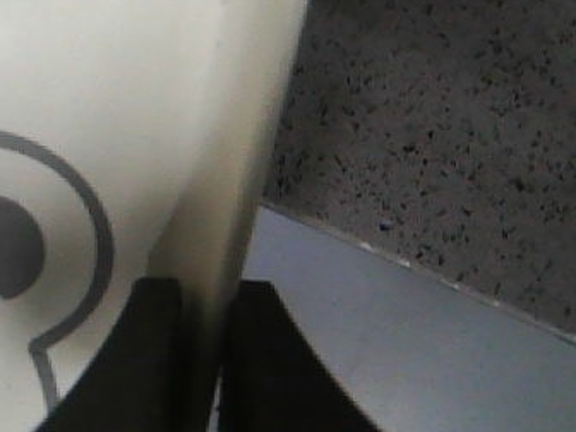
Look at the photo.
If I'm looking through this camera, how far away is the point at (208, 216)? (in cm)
Along the camera's viewing axis, the point at (208, 216) is 12.4 centimeters out.
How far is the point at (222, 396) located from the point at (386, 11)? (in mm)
The real-world distance between the point at (222, 396) and the point at (386, 11) is approximately 159 millimeters.
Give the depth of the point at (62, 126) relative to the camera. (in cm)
The point at (62, 126) sits 12.6 centimeters from the camera.
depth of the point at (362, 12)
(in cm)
The range from the camera to the point at (362, 12) is 23.9 centimeters.
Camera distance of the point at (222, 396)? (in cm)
In camera coordinates, the point at (222, 396) has a depth of 10.6 centimeters.
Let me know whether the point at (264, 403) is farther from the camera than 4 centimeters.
Yes
